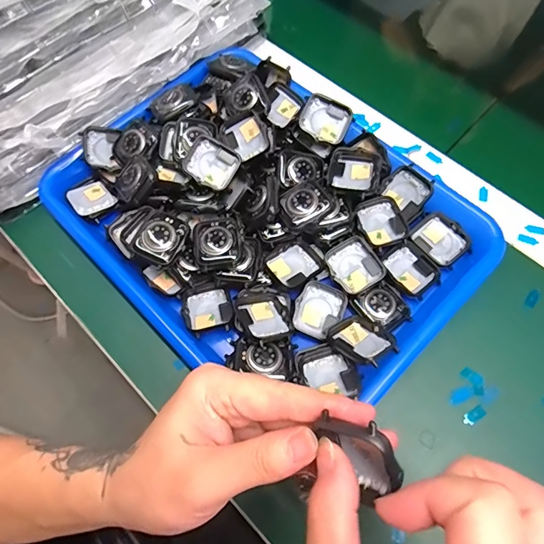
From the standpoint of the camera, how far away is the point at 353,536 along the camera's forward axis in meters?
0.166

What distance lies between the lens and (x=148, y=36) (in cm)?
36.0

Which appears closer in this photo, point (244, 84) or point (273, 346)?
point (273, 346)

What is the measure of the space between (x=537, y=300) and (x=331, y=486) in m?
0.255

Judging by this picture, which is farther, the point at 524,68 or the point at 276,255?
the point at 524,68

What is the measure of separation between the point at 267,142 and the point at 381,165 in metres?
0.099

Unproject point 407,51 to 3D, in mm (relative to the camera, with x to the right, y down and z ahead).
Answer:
(374, -608, 1140)

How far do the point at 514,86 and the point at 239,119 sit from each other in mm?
1177

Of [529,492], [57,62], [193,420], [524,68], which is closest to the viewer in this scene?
[529,492]

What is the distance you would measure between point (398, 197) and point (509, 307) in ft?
0.413

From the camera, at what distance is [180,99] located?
375mm

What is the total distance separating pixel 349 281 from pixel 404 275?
0.153 feet

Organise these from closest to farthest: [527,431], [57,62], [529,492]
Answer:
[529,492] < [527,431] < [57,62]

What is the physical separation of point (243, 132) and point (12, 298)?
3.512 feet

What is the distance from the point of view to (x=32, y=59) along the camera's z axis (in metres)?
0.327

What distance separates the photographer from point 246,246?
33.0 centimetres

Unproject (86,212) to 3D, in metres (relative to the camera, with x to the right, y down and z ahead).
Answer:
(-0.159, -0.051, 0.354)

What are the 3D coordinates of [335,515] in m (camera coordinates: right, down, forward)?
(0.026, 0.099, 0.168)

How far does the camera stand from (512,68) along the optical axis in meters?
1.195

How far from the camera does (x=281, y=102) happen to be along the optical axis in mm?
385

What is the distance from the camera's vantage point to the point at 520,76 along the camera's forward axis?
1.179m

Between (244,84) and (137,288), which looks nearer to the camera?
(137,288)

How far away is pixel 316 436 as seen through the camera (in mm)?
191
